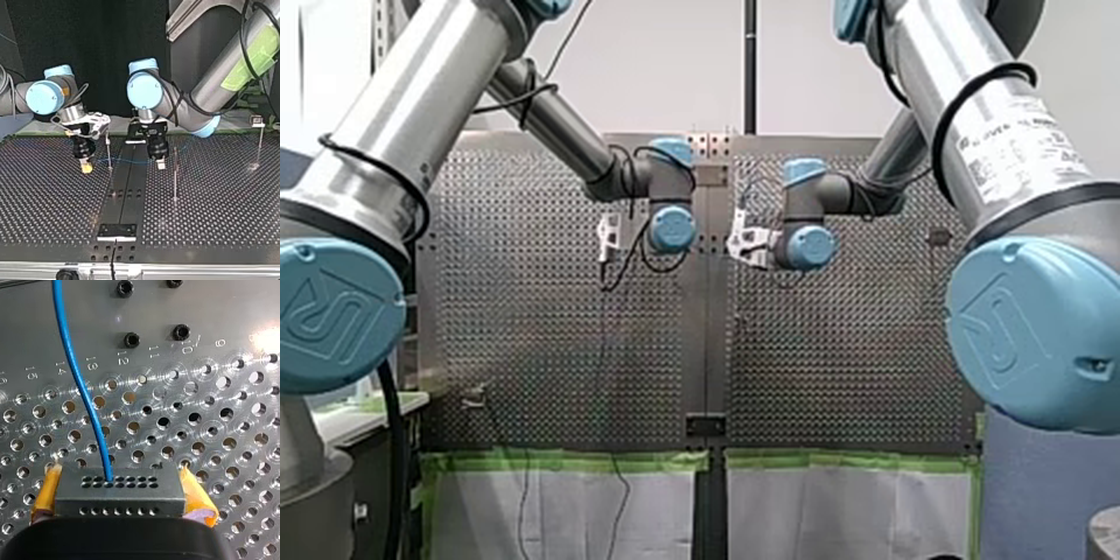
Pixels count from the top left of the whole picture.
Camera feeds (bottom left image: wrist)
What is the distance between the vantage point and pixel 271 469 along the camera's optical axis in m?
0.239

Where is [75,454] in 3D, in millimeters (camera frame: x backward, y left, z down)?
(-235, 44, 23)

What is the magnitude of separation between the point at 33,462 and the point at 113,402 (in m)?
0.070

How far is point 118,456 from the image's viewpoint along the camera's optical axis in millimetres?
235

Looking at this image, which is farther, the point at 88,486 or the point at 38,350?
the point at 38,350

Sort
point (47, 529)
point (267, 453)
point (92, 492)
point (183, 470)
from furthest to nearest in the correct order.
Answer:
1. point (267, 453)
2. point (183, 470)
3. point (92, 492)
4. point (47, 529)

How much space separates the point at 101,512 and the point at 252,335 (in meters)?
0.161

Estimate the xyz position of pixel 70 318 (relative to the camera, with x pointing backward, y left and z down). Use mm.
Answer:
(-217, 43, -63)

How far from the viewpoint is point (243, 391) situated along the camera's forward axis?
228mm

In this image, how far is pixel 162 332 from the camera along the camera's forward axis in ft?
0.721

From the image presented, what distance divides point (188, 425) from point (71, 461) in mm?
82

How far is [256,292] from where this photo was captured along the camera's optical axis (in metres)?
0.216

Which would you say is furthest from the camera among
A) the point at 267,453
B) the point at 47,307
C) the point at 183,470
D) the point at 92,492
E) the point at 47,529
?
the point at 267,453

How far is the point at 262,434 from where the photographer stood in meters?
0.236

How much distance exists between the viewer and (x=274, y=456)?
0.237 meters

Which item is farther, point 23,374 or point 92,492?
point 23,374

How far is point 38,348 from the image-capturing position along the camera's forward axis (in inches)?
8.66

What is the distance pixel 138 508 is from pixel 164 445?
0.129 m

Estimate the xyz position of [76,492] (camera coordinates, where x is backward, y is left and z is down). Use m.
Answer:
(-0.107, 0.020, 0.023)

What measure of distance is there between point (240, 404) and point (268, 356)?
1.30 inches

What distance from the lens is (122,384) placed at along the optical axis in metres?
0.226

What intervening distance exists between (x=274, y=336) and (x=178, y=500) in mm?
154

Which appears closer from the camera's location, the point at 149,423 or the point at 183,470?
the point at 183,470
